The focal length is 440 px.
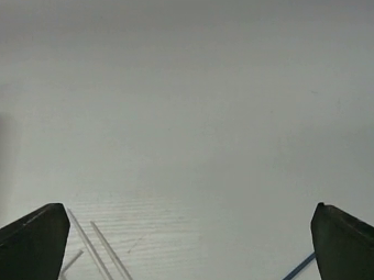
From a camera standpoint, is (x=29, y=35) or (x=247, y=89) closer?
(x=247, y=89)

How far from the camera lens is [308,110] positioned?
47.9 cm

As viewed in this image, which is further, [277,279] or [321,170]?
[321,170]

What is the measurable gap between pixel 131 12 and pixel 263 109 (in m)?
0.232

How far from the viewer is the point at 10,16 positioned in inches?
24.50

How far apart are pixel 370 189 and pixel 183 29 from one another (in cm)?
29.8

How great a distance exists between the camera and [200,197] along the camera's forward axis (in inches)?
17.90

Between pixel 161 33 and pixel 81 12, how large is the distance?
0.414ft

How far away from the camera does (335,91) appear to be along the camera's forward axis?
1.585ft

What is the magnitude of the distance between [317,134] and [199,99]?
0.455 ft

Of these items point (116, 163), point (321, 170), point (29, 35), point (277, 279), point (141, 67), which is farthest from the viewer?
point (29, 35)

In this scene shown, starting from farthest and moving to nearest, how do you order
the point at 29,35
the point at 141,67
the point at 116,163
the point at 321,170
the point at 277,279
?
the point at 29,35 → the point at 141,67 → the point at 116,163 → the point at 321,170 → the point at 277,279

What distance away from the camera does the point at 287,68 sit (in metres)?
0.507

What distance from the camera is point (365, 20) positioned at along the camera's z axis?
1.706 ft

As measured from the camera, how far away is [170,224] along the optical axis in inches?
17.60

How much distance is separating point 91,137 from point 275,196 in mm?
221

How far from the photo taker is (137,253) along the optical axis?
17.31 inches

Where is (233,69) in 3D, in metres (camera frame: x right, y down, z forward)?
(0.056, -0.083, 0.519)

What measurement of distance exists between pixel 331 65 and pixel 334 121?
73mm

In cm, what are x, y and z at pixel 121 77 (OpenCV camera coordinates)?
(-8.1, -7.8, 54.1)

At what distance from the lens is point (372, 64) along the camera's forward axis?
491 millimetres

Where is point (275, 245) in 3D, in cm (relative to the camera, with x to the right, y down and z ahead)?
(8.7, 10.3, 42.0)
